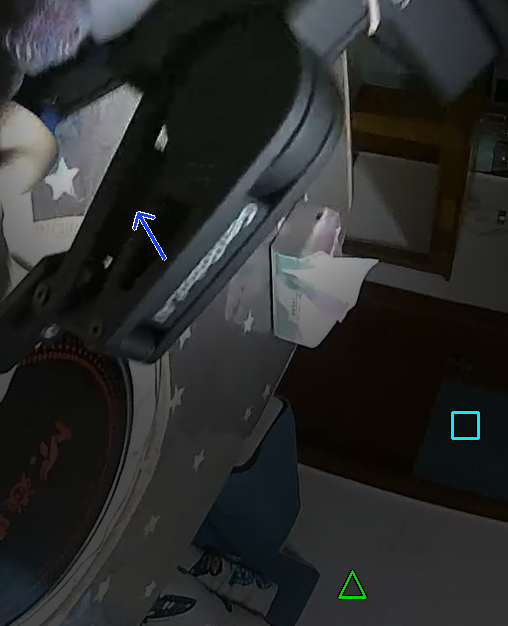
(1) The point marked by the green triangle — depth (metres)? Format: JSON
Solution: {"result_m": 1.93}
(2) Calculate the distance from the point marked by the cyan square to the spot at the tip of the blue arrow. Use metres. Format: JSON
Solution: {"result_m": 2.53}
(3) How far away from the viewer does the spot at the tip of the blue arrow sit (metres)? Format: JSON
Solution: {"result_m": 0.15}
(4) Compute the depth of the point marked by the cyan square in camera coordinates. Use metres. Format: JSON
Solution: {"result_m": 2.45}
